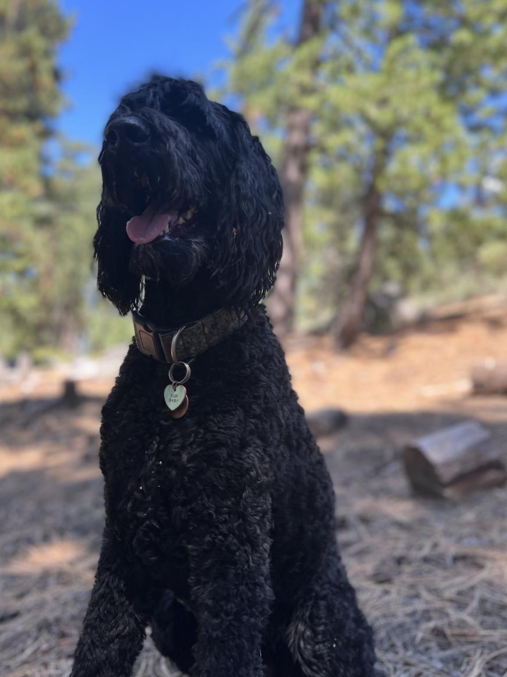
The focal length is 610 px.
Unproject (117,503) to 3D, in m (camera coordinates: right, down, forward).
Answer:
(-0.38, 0.46, 1.70)

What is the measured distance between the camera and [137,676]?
2.45 meters

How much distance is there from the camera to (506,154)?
9.77 m

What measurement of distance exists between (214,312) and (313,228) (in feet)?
40.8

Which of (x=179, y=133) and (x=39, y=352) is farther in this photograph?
(x=39, y=352)

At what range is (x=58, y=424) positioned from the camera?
8.06m

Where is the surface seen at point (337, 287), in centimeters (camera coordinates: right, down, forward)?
(225, -136, 1627)

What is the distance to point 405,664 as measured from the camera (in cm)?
244

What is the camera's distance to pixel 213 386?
170 centimetres

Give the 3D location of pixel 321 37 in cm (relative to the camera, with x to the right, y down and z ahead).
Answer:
(115, -508, 1036)

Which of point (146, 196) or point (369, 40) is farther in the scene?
point (369, 40)

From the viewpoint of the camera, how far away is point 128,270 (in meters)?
1.80

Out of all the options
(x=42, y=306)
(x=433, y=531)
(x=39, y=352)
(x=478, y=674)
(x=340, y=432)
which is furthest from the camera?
(x=42, y=306)

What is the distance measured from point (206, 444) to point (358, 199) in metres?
11.9

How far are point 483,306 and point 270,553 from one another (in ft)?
42.6

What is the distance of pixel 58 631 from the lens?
289 centimetres

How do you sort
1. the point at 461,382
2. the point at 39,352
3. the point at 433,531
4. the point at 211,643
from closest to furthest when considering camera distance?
1. the point at 211,643
2. the point at 433,531
3. the point at 461,382
4. the point at 39,352

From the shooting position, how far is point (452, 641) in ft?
8.52

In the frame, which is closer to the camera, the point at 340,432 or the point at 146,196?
the point at 146,196

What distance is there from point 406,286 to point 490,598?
12008 millimetres

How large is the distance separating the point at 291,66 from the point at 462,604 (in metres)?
9.03

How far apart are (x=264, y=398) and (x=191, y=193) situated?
596 millimetres

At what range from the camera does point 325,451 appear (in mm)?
6015
